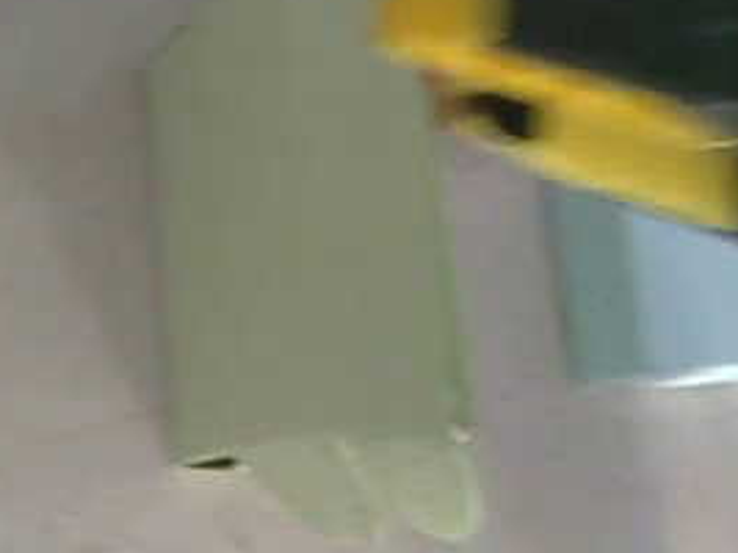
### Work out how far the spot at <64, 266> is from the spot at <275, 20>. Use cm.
~12.6 cm.

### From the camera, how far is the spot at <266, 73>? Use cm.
~29.7 cm.

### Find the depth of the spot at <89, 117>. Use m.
~0.383 m.

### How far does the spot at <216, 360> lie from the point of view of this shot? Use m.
~0.345 m.

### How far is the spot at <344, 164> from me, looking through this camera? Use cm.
~26.0 cm.

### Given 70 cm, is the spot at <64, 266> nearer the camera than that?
Yes.

